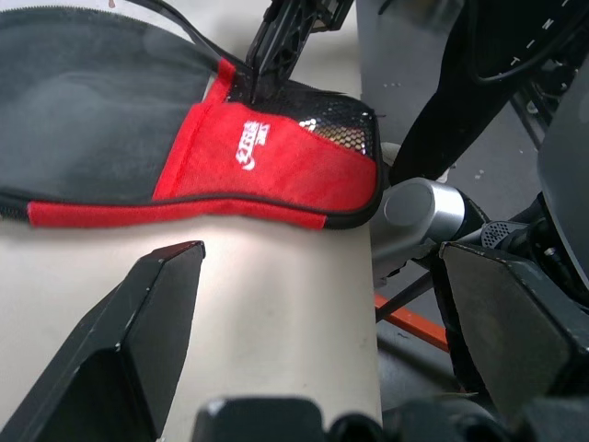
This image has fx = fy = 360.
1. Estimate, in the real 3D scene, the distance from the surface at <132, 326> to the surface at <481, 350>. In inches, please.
About 3.0 inches
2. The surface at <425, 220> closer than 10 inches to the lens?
No
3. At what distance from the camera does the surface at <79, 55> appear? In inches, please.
About 9.5 inches
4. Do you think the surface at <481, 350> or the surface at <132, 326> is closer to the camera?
The surface at <132, 326>
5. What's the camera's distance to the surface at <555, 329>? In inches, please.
About 2.4 inches
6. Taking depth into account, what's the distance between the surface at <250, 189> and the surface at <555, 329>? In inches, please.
About 6.2 inches
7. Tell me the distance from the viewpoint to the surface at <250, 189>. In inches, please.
About 7.8 inches
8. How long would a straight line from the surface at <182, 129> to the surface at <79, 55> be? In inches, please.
About 3.9 inches
